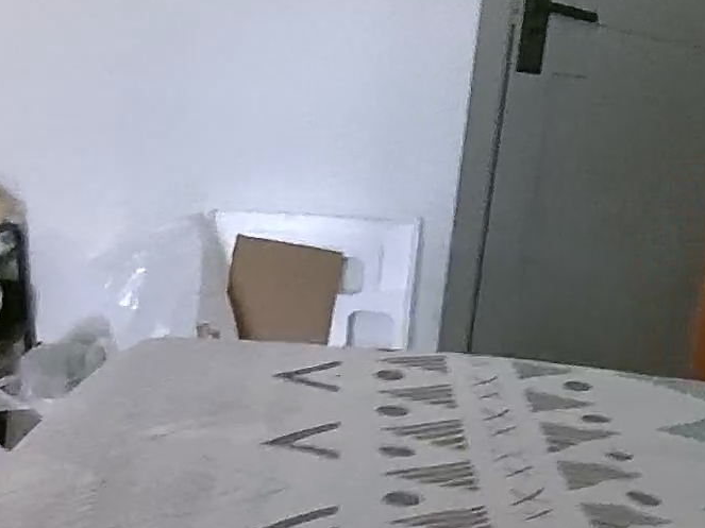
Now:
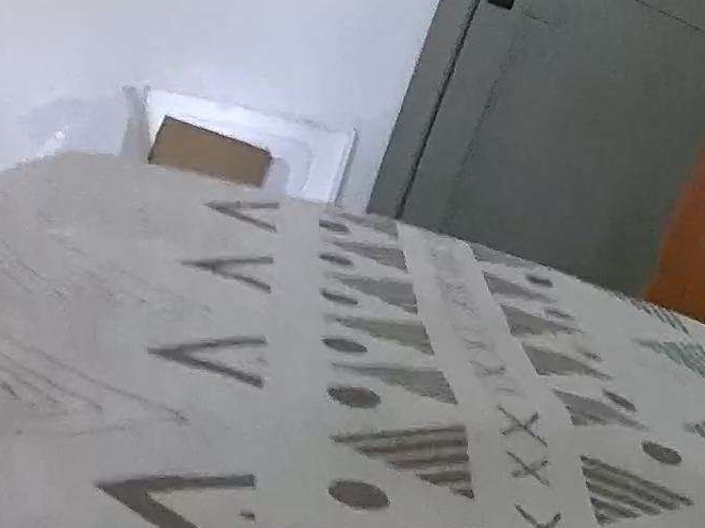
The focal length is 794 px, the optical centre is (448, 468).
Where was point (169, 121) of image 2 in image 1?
[242, 240]
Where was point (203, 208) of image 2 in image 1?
[274, 380]
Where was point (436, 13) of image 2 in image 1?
[470, 91]
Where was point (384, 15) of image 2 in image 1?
[422, 103]
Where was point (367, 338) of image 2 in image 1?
[421, 487]
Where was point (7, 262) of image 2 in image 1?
[120, 470]
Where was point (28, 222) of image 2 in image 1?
[129, 426]
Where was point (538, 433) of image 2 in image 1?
out of view
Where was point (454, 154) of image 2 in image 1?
[517, 223]
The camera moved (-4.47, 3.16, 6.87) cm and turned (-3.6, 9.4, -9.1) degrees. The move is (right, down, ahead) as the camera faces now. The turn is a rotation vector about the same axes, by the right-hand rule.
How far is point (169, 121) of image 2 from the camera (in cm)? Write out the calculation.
Same point in image 1: (242, 240)
Lens distortion: too large to triangulate
Depth by eye ≈ 145.9 cm
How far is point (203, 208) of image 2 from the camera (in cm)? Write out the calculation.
Same point in image 1: (274, 380)
Lens distortion: too large to triangulate
Depth by eye ≈ 39.4 cm
